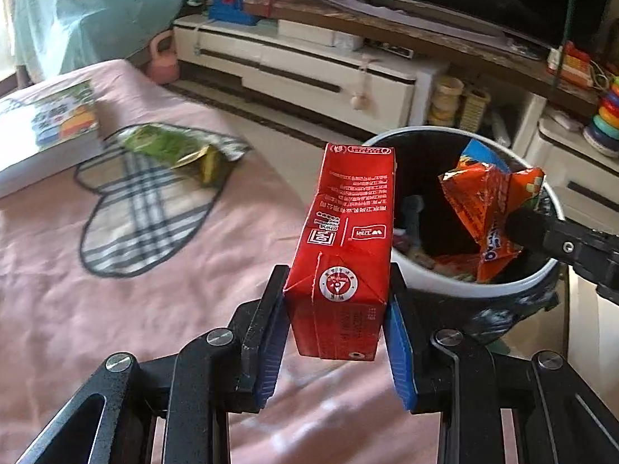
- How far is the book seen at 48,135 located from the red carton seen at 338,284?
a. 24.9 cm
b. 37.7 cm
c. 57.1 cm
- b
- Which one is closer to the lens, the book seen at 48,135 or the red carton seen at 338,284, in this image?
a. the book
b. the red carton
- b
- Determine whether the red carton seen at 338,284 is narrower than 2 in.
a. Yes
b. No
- a
